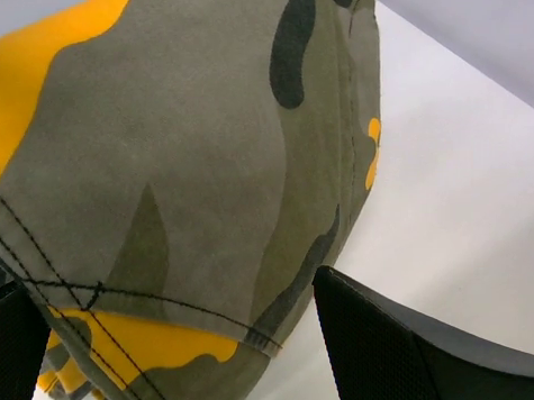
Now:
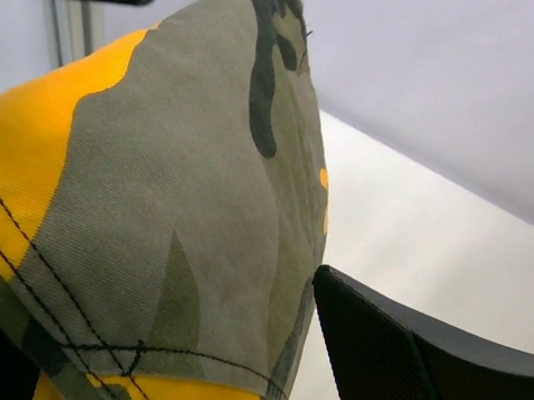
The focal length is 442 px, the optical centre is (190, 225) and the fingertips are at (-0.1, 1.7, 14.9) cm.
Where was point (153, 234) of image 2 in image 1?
[122, 186]
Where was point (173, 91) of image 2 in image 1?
[173, 38]
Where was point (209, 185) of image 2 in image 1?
[198, 139]
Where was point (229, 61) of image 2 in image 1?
[254, 0]
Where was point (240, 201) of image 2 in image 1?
[235, 156]
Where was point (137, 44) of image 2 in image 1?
out of view
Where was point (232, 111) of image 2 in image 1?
[245, 58]
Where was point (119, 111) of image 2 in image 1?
[102, 62]
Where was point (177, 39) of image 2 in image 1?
out of view
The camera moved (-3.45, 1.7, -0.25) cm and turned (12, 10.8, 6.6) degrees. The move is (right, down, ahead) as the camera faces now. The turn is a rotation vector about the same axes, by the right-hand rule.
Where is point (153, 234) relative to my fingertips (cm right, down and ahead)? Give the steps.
In image 1: (122, 186)
Lens distortion: small
With the camera's turn undone = (122, 186) rotated by (-12, -10.8, -6.6) degrees = (33, 293)
Shift in x = 33 - 153 = -120 px
Pixels from centre = 33 - 190 = -157 px
Depth = (focal length * move right - pixels from centre * move ahead) / shift = (442 * (-3.45) - (-157) * (-0.25)) / (-120) = (-1524.9 - 39.25) / (-120) = -1564.15 / (-120) = 13.0 cm
Right of the camera = (x - centre x) * depth / focal length = (153 - 190) * 13.0 / 442 = -1.1 cm
Down from the camera = (y - centre y) * depth / focal length = (234 - 225) * 13.0 / 442 = 0.3 cm
From the fingertips = (right, down, depth) - fingertips = (-1.1, 0.3, 13.0) - (-0.1, 1.7, 14.9) = (-1.0, -1.4, -1.9) cm
Is that point where the fingertips would close? no
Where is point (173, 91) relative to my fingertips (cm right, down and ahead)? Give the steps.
In image 1: (173, 38)
Lens distortion: small
With the camera's turn undone = (173, 38) rotated by (-12, -10.8, -6.6) degrees = (76, 144)
Shift in x = 76 - 173 = -97 px
Pixels from centre = 76 - 190 = -114 px
Depth = (focal length * move right - pixels from centre * move ahead) / shift = (442 * (-3.45) - (-114) * (-0.25)) / (-97) = (-1524.9 - 28.5) / (-97) = -1553.4 / (-97) = 16.0 cm
Right of the camera = (x - centre x) * depth / focal length = (173 - 190) * 16.0 / 442 = -0.6 cm
Down from the camera = (y - centre y) * depth / focal length = (91 - 225) * 16.0 / 442 = -4.9 cm
From the fingertips = (right, down, depth) - fingertips = (-0.6, -4.9, 16.0) - (-0.1, 1.7, 14.9) = (-0.5, -6.6, 1.1) cm
Is that point where the fingertips would close? no
